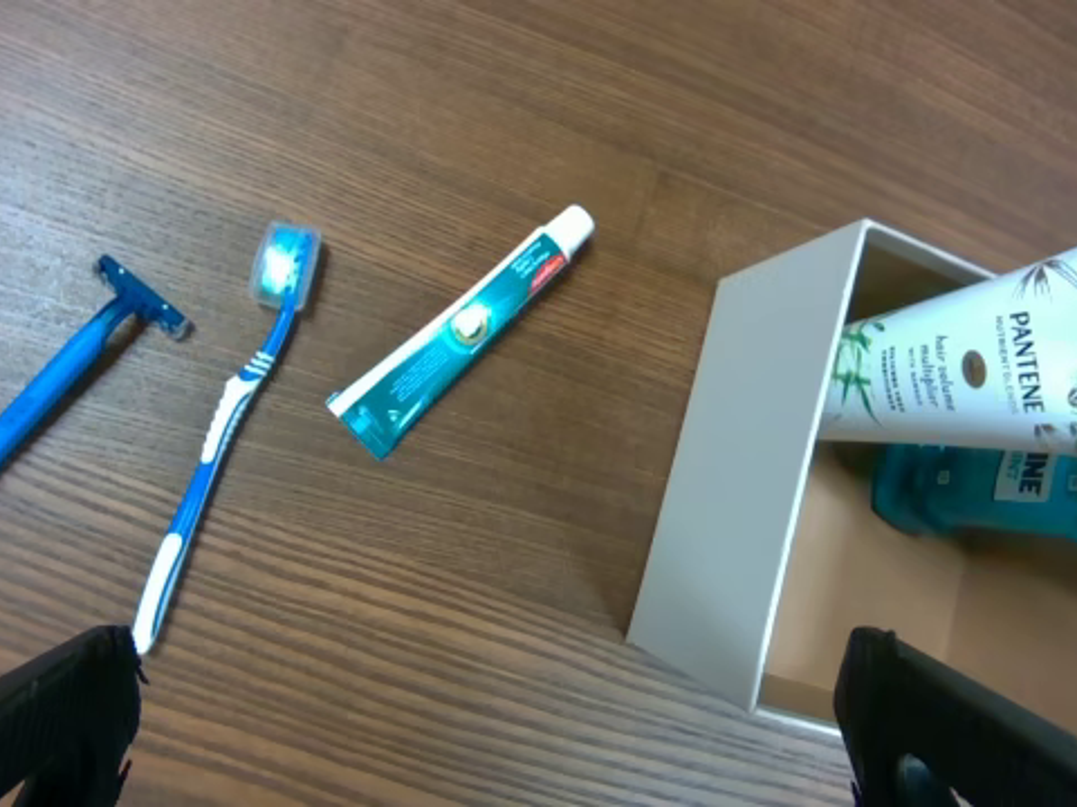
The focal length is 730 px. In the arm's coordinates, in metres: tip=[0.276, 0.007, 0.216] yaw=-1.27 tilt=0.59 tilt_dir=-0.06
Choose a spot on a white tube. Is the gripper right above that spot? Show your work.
White tube: at (1046, 359)
Where the gripper would land: (370, 529)
Offset right in the picture ≈ 0.176 m
Offset up in the picture ≈ 0.058 m
Picture right, in the arm's axes = (cos(yaw), sin(yaw)) = (cos(-1.27), sin(-1.27)) = (0.296, -0.955)
Picture up, in the arm's axes = (-sin(yaw), cos(yaw)) = (0.955, 0.296)
Move = offset right × picture right + offset up × picture up = 0.176 × (0.296, -0.955) + 0.058 × (0.955, 0.296) = (0.107, -0.151) m
Goal = tip + move = (0.276, 0.007) + (0.107, -0.151) = (0.383, -0.144) m
Distance to move = √(0.107² + (-0.151)²) = 0.185 m
Lined up (within 0.02 m)? 0.185 ≥ 0.02, so no
